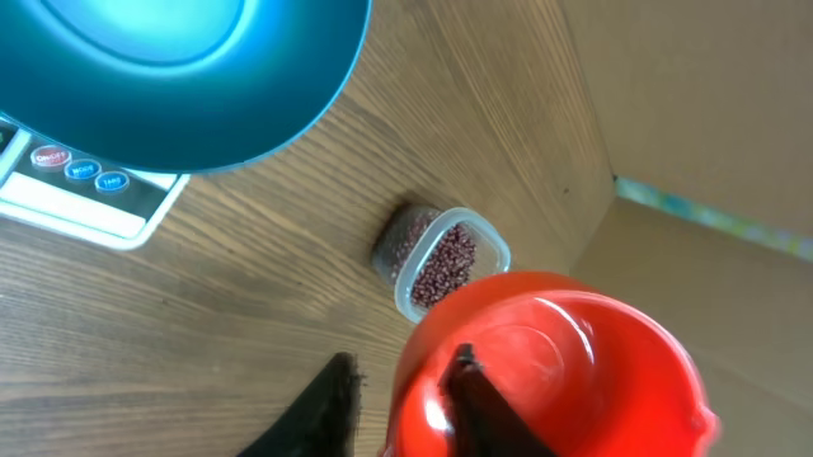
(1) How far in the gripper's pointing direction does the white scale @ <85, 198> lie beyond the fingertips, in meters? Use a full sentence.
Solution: Moving straight along its axis, the tool tip reaches the level of the white scale @ <85, 198> after 0.139 m.
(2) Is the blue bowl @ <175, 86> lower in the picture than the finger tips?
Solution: No.
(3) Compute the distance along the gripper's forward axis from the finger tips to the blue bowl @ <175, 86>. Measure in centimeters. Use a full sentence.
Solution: Looking down the gripper's axis, the fingertips are behind the blue bowl @ <175, 86> by 15.2 cm.
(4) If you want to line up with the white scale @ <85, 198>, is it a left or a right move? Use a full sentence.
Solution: In the photo, the white scale @ <85, 198> is found to the left of the gripper.
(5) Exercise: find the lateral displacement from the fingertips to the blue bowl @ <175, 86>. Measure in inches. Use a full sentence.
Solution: The left/right displacement of the blue bowl @ <175, 86> relative to the tool tip is 4.7 in to the left.
